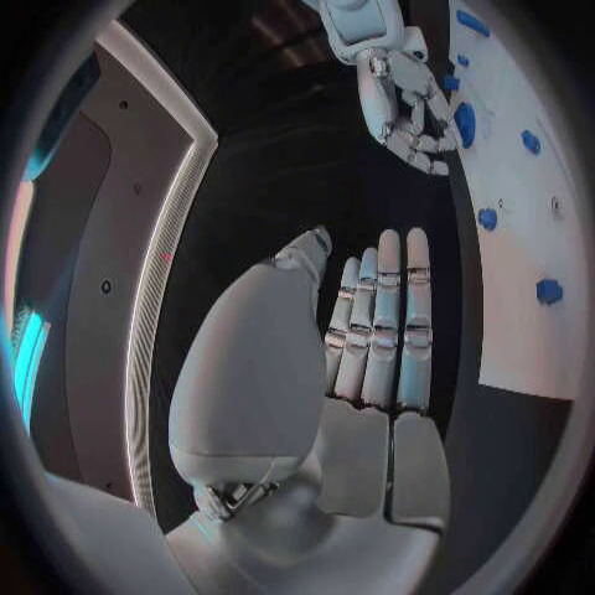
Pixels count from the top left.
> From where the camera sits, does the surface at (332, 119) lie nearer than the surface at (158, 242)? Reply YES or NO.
YES
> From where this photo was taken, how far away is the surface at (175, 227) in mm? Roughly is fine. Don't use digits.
One thousand one hundred fifty-one millimetres
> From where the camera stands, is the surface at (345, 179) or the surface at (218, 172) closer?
The surface at (345, 179)
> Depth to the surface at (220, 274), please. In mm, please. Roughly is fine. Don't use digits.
Eight hundred fifty-nine millimetres
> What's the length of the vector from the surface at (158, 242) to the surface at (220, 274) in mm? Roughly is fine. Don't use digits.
Seven hundred ninety-three millimetres
